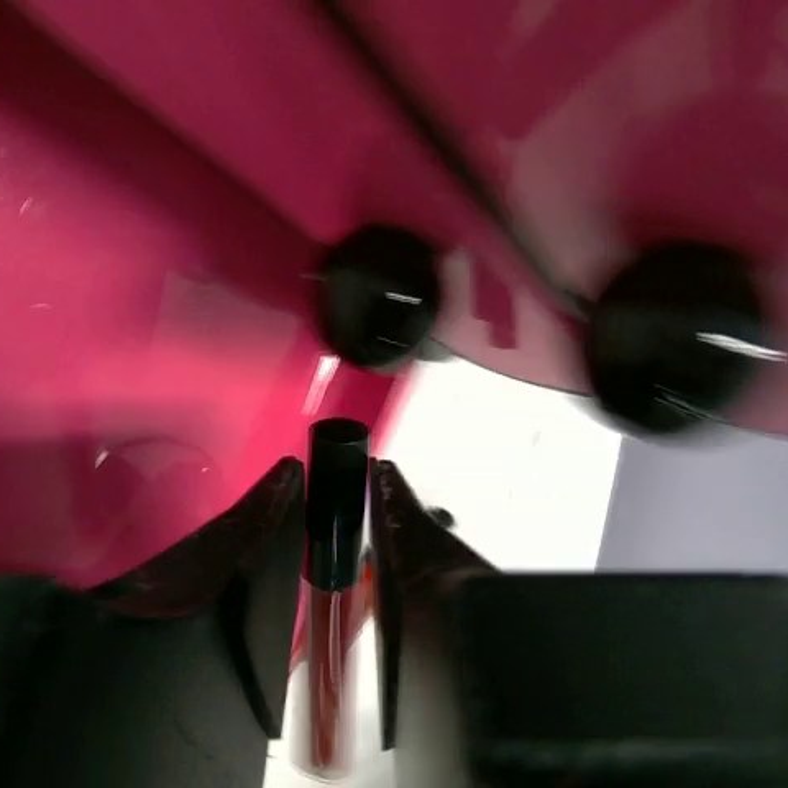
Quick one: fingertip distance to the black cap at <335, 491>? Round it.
My estimate: 2 cm.

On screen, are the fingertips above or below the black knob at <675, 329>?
In the image, the fingertips are below the black knob at <675, 329>.

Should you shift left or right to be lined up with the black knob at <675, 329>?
right

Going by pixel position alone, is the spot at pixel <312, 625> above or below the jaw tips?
The spot at pixel <312, 625> appears below the jaw tips in the shot.

